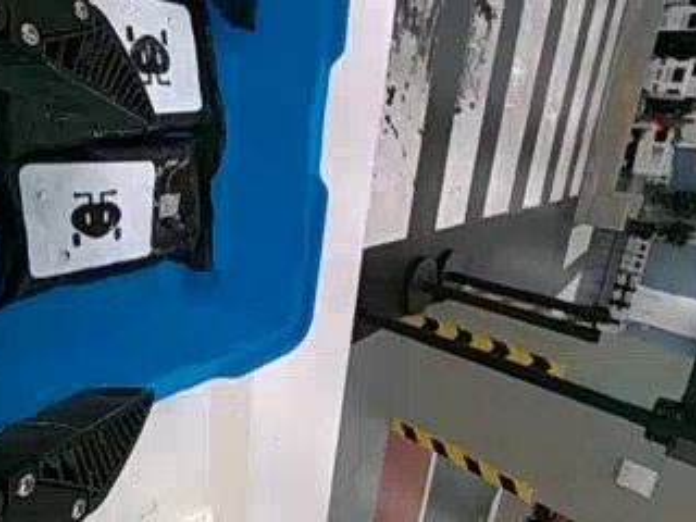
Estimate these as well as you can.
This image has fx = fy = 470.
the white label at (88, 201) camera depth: 23.1cm
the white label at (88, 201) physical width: 6.1cm
